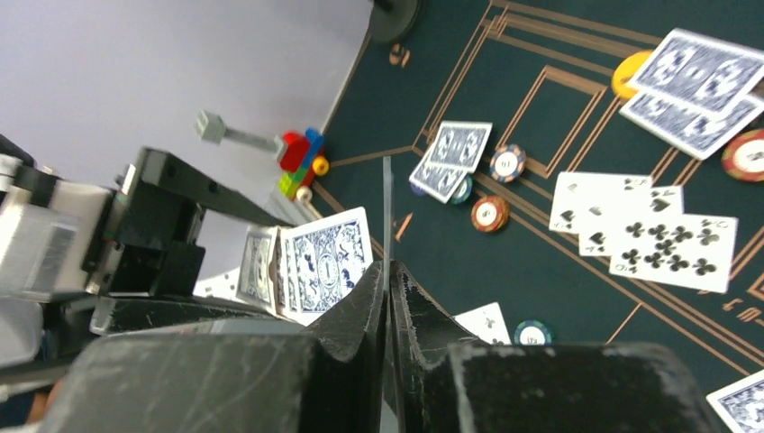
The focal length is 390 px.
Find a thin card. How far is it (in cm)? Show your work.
Position in the image: (675, 248)
Endpoints: (667, 283), (677, 215)
Span in pixels = √((677 - 667)² + (283 - 215)²) = 69 px
Real span ≈ 6.2 cm
Depth = focal length · real span / span in pixels = 390 · 6.2 / 69 = 35.0 cm
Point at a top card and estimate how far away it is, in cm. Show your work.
Position in the image: (462, 135)
Endpoints: (455, 167), (464, 121)
Span in pixels = √((464 - 455)² + (167 - 121)²) = 47 px
Real span ≈ 6.3 cm
Depth = focal length · real span / span in pixels = 390 · 6.3 / 47 = 52.3 cm
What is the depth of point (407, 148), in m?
0.579
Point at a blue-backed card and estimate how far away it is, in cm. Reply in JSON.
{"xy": [695, 133], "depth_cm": 33.5}
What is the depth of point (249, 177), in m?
0.764
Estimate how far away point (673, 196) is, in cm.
35.3
